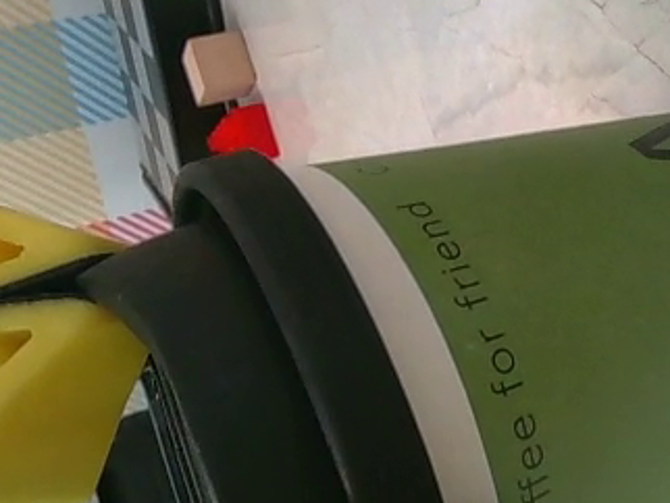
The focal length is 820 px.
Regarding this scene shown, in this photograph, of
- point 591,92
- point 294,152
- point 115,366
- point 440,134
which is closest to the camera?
point 115,366

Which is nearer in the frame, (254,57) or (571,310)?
(571,310)

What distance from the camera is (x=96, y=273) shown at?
11.2 cm

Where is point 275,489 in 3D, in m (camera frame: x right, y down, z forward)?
(-0.006, 0.026, 0.090)

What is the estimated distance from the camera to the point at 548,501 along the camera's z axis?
90mm

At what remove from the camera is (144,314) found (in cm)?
9.9

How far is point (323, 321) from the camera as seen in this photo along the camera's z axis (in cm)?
8.9

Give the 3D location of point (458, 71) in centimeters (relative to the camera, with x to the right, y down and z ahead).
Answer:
(4.0, -5.7, 25.8)

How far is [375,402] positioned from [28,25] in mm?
659

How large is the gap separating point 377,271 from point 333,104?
0.940 ft

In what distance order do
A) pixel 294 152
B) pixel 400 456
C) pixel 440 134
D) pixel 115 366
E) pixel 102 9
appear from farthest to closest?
pixel 102 9, pixel 294 152, pixel 440 134, pixel 115 366, pixel 400 456

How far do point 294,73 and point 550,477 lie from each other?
0.340 m

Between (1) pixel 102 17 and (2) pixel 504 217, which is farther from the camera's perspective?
(1) pixel 102 17

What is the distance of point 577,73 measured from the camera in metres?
0.203

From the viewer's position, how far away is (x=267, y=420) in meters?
0.091

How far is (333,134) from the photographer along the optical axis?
1.253 feet

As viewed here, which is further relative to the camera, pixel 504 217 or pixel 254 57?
pixel 254 57

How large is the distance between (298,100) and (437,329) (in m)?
0.336

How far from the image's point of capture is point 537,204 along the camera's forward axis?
106 mm

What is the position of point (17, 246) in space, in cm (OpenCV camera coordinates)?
(-4.3, -0.1, 12.0)

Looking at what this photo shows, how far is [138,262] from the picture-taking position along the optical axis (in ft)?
0.350

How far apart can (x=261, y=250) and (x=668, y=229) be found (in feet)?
0.182
